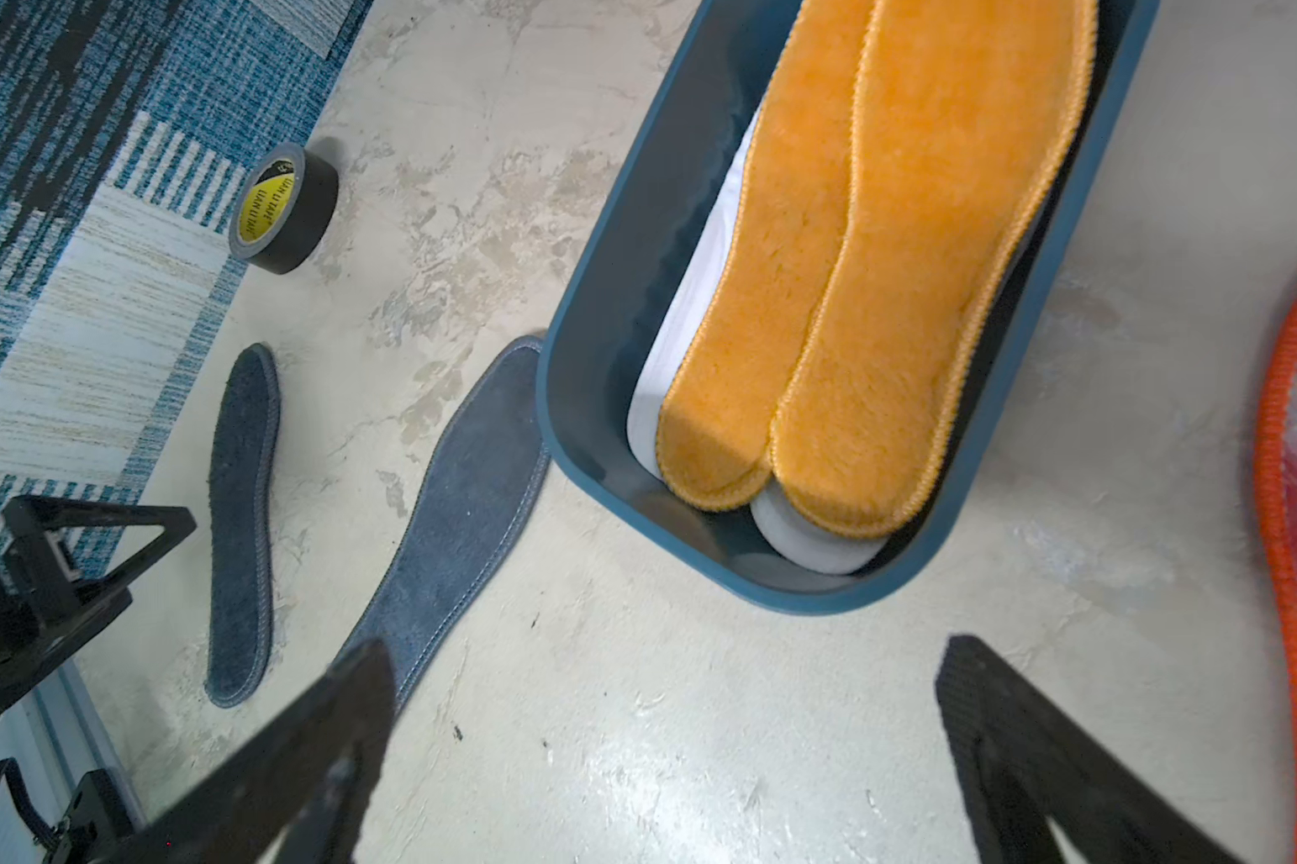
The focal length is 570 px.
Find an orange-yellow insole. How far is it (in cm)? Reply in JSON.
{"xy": [982, 39], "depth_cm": 20.3}
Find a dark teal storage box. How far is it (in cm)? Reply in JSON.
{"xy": [635, 260], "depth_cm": 26.2}
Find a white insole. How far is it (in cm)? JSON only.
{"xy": [830, 555], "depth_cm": 20.9}
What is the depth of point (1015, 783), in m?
0.078
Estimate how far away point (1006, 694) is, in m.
0.079
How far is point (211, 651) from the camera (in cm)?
39.3
